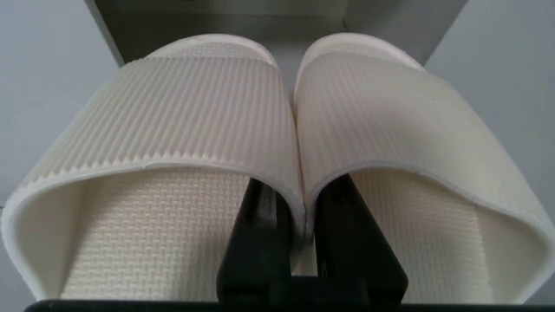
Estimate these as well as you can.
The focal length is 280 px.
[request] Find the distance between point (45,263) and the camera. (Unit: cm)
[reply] Around 10.6 cm.
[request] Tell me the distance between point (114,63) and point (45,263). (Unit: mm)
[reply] About 181 mm apart.
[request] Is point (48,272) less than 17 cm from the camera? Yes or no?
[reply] Yes
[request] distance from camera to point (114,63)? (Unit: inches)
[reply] 9.2 in or so.
